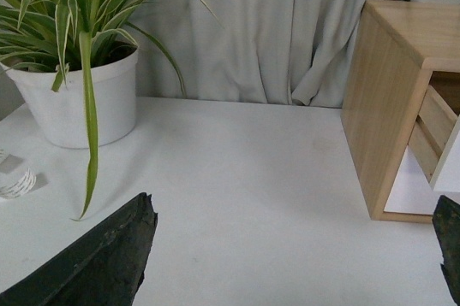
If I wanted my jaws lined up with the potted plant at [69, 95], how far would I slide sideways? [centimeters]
25.1 cm left.

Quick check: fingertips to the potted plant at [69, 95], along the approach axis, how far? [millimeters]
334 mm.

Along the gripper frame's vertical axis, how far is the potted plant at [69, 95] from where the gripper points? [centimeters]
9.6 cm down.

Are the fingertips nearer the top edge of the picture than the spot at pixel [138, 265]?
Yes.

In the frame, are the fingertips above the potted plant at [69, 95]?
No.

